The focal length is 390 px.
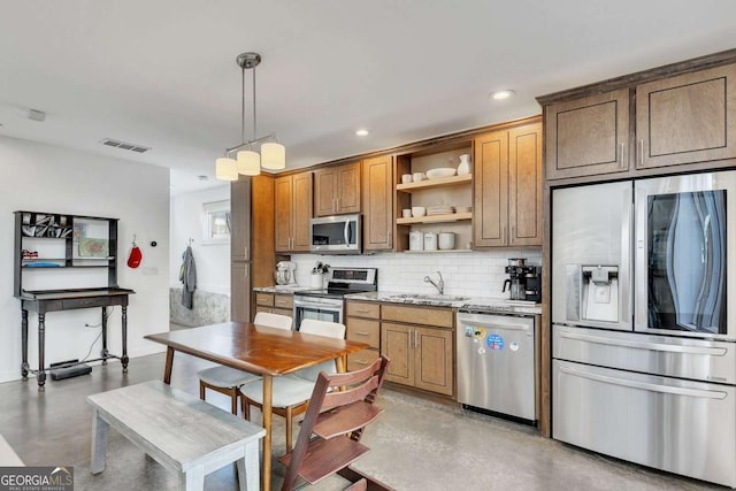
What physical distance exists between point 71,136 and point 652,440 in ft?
17.7

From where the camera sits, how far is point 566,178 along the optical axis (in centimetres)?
265

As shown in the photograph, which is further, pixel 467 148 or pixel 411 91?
pixel 467 148

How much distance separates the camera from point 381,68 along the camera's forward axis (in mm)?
2418

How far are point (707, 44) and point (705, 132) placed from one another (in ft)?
1.54

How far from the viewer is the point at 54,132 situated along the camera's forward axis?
3.73 metres

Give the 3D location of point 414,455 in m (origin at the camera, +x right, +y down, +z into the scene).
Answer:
(0.30, 1.35, 2.48)

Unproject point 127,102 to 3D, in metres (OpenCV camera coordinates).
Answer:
(-1.84, -1.09, 2.94)

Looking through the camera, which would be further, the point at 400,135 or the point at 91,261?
the point at 91,261

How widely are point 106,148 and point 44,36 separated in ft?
8.31

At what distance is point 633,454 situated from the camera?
2348 mm

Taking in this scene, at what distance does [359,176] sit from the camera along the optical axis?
4270 millimetres

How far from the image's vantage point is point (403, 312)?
3514 millimetres

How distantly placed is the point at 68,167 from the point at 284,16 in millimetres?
3834

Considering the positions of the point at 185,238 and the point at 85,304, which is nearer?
the point at 85,304

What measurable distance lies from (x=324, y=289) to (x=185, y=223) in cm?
399

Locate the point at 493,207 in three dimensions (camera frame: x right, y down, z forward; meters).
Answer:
(1.09, -0.33, 3.33)

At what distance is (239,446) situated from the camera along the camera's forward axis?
5.43 ft

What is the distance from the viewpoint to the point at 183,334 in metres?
2.54

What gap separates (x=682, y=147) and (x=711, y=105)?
0.26m

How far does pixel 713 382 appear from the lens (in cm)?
215

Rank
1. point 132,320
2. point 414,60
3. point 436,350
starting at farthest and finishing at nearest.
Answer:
1. point 132,320
2. point 436,350
3. point 414,60

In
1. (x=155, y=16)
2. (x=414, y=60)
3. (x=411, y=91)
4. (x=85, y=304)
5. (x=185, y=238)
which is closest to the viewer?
(x=155, y=16)
